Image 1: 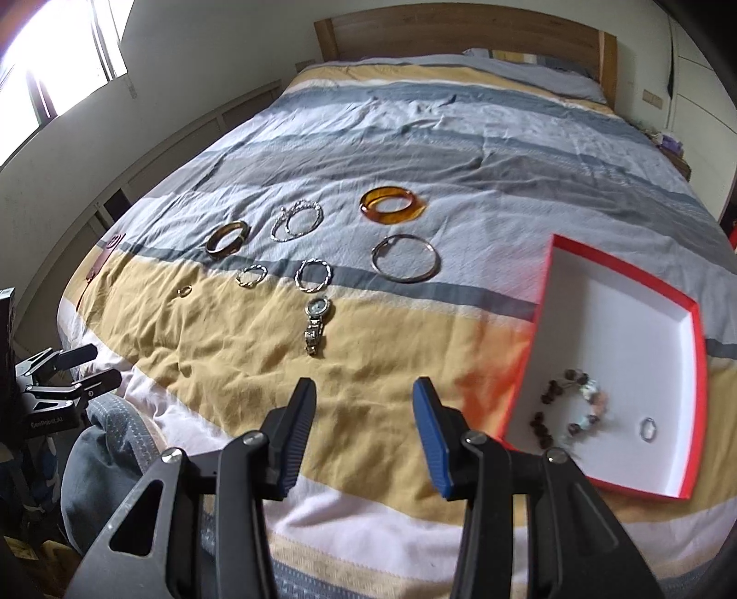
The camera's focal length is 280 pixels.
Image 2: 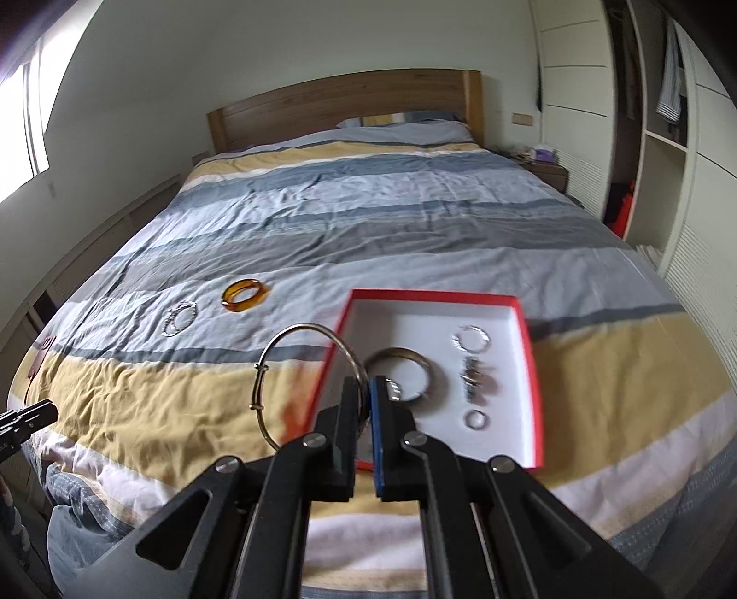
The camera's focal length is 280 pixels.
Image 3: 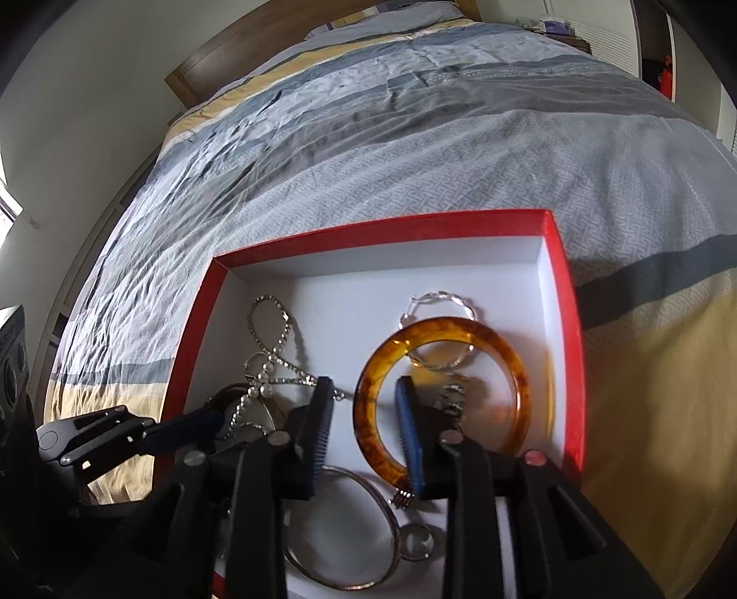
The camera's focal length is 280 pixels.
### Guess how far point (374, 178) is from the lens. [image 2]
0.857 meters

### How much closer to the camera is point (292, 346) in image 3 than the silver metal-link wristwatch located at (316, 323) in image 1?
0.095 meters

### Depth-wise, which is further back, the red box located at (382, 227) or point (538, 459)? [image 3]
The red box located at (382, 227)

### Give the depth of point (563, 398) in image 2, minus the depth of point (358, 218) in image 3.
0.042 meters

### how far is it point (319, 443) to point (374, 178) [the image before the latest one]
0.913 meters

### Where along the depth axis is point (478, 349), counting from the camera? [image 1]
0.212 meters

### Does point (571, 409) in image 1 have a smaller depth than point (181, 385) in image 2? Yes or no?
Yes

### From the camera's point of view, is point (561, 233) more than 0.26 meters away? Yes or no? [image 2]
Yes

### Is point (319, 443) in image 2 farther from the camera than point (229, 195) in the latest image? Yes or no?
No

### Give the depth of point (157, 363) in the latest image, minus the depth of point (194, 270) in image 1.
-0.127 meters

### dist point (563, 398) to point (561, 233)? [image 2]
0.407 meters

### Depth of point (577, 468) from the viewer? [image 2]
0.172 meters

